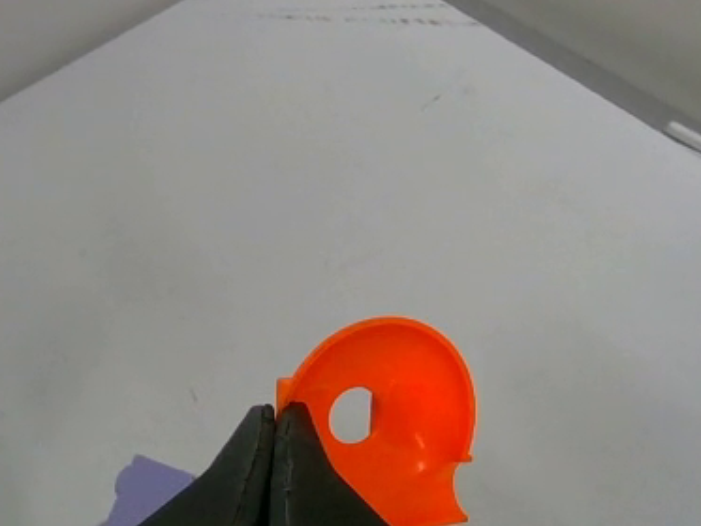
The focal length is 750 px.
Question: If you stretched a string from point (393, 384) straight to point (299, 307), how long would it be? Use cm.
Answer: 22.2 cm

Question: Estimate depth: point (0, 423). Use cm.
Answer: 37.6 cm

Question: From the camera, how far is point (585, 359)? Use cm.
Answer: 31.5 cm

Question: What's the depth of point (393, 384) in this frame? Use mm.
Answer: 158 mm

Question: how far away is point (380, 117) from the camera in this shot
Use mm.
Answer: 464 mm

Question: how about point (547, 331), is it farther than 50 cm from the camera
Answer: no

